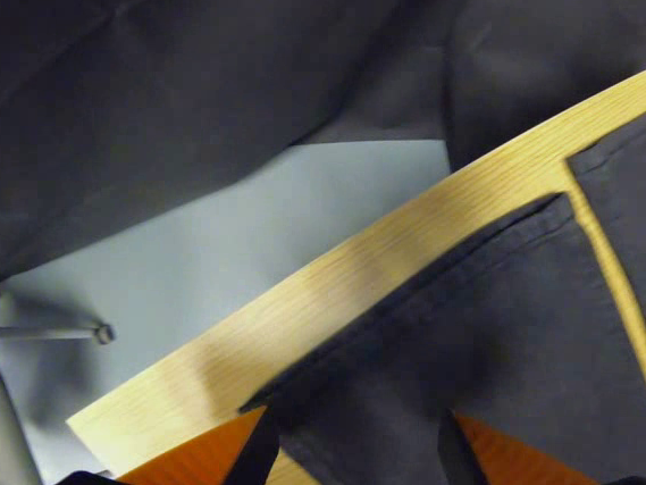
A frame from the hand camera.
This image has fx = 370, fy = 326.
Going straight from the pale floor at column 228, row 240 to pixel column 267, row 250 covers 12 cm.
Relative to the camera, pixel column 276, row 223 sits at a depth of 104 cm.
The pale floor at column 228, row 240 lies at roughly 104 cm from the camera.
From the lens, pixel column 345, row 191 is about 105 cm away.
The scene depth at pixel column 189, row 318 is 101 cm.
